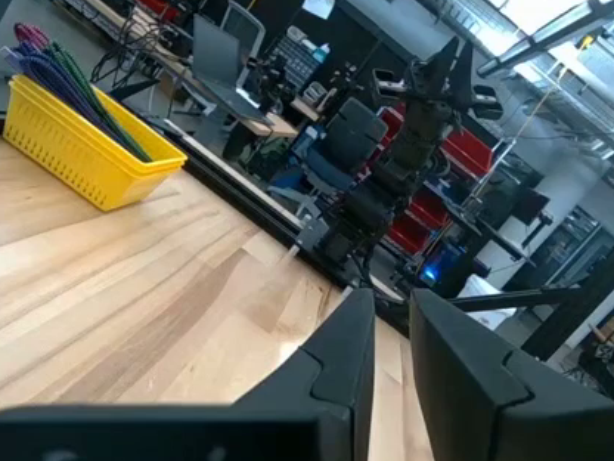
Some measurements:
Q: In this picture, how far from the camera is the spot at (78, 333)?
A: 350 millimeters
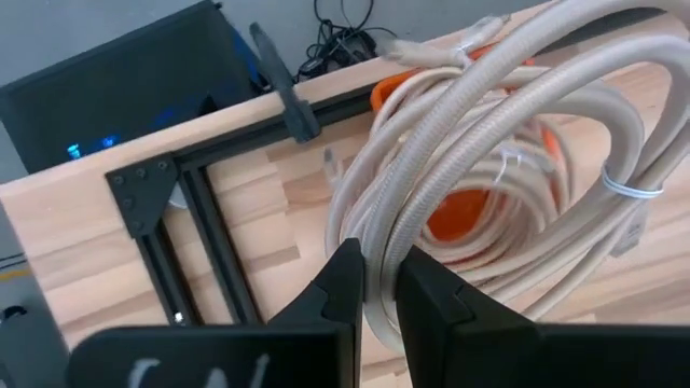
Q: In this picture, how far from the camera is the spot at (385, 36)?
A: 1101 millimeters
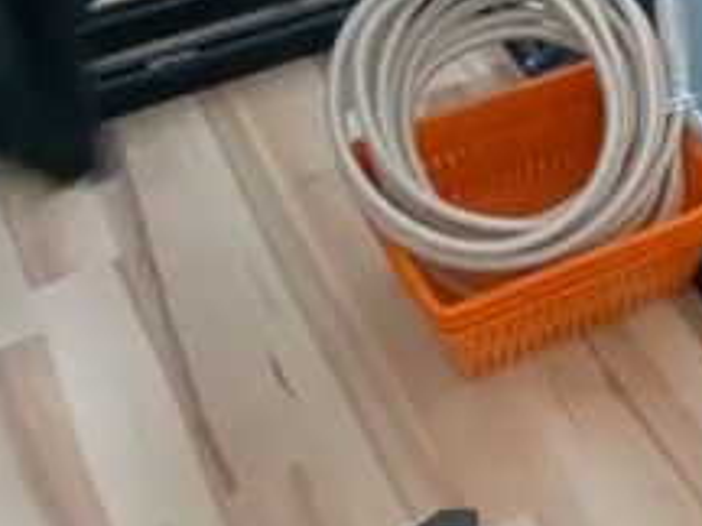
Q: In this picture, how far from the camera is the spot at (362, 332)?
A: 520 millimeters
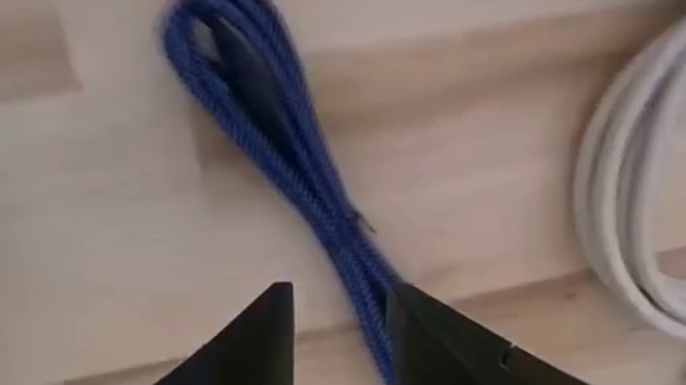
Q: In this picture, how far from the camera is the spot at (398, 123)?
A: 171 millimeters
